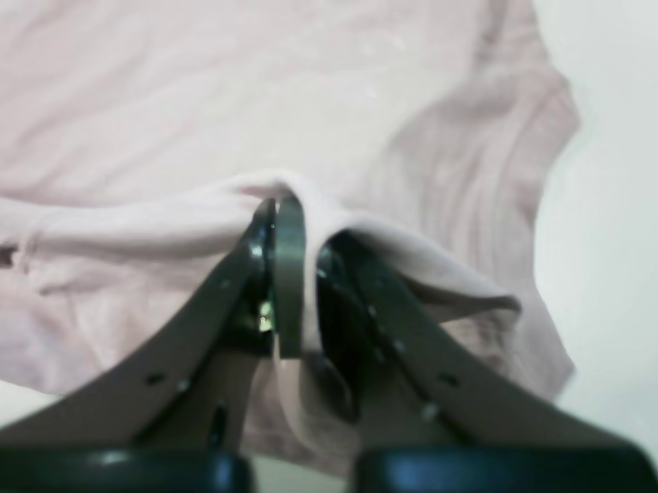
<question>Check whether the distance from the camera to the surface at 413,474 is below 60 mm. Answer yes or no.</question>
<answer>yes</answer>
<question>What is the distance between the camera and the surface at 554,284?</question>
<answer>~192 mm</answer>
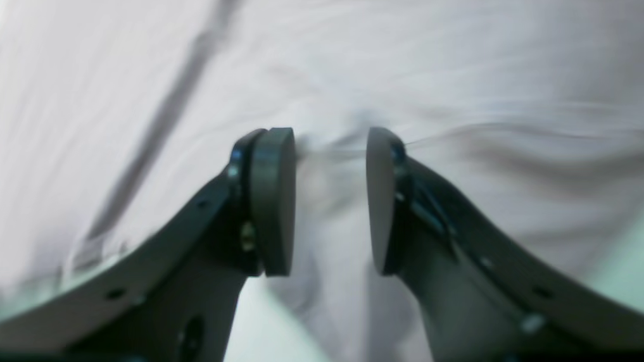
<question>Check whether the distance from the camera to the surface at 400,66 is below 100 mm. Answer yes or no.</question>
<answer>no</answer>
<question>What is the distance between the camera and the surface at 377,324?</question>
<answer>~206 mm</answer>
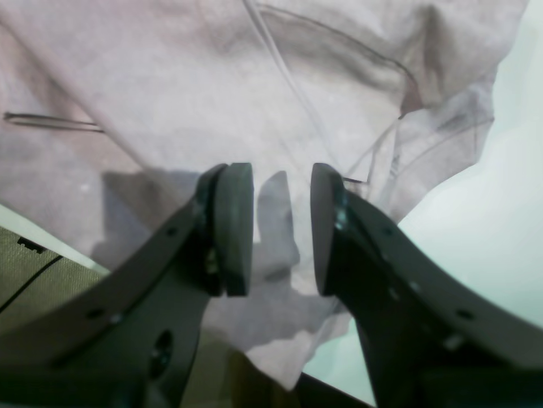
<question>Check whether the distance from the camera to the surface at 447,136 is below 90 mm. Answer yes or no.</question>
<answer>no</answer>
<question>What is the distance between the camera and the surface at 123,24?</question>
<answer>~138 mm</answer>
